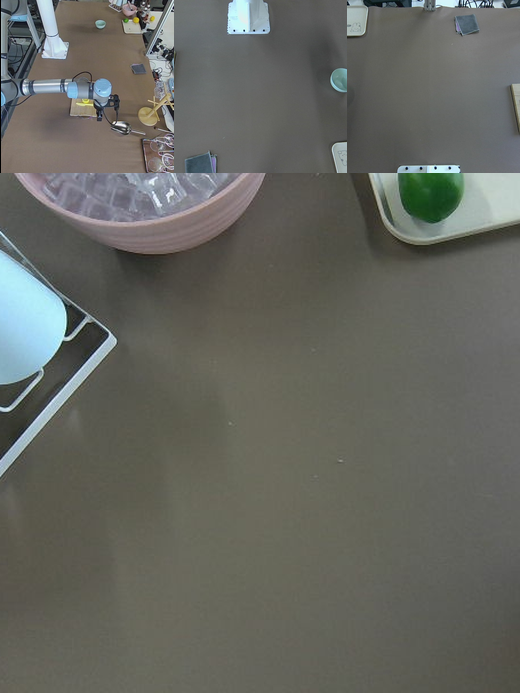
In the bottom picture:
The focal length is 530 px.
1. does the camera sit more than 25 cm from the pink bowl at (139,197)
yep
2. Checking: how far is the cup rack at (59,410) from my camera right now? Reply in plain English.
Estimated at 42.9 cm.
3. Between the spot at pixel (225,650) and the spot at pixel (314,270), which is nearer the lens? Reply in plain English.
The nearer one is the spot at pixel (225,650).
